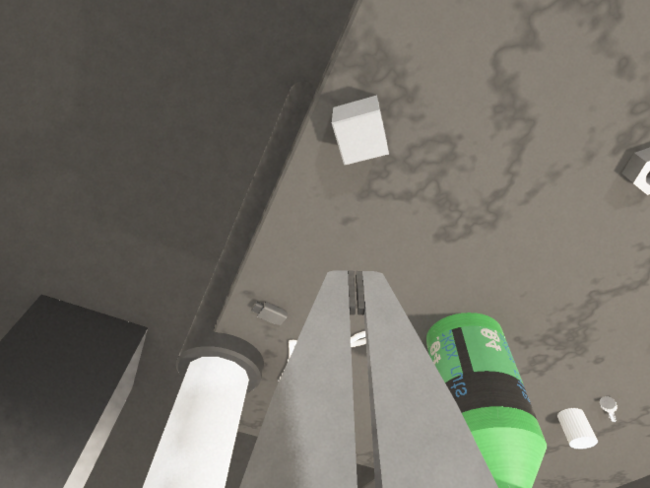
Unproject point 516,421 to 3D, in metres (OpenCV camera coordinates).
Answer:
(0.134, 0.124, 0.272)

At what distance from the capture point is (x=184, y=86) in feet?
3.612

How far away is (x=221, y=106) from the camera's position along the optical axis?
113.4 centimetres

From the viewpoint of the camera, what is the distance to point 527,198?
272mm

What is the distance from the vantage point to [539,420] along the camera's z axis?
0.457m

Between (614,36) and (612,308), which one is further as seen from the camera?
(612,308)

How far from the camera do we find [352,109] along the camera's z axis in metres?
0.224

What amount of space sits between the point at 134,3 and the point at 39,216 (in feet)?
3.005

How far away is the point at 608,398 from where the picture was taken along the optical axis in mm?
415

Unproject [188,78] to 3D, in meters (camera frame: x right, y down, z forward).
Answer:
(-0.396, -0.480, 1.086)

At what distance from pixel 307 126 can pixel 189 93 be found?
1020 millimetres

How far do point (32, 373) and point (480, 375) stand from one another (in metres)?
1.784

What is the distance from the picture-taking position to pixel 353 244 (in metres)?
0.306

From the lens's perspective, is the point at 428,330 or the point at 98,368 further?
the point at 98,368

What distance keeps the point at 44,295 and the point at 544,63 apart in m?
2.087

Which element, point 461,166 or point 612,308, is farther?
point 612,308

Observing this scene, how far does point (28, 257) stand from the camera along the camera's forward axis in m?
1.579
